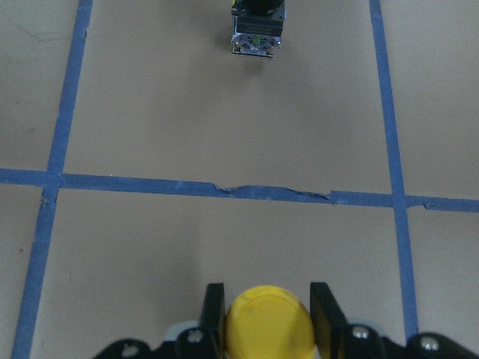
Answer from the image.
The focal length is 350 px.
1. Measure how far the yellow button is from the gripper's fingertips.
0.016 meters.
